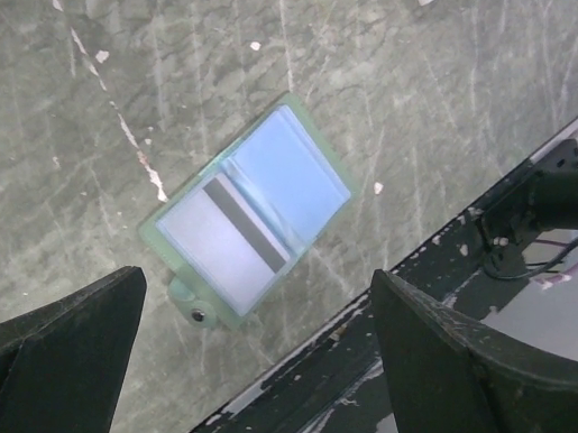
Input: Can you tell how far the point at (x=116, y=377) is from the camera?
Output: 129mm
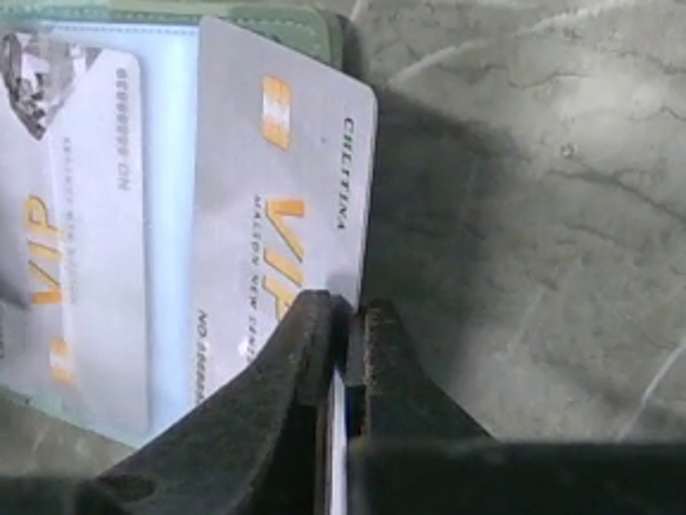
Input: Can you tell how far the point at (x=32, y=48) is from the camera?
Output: 207mm
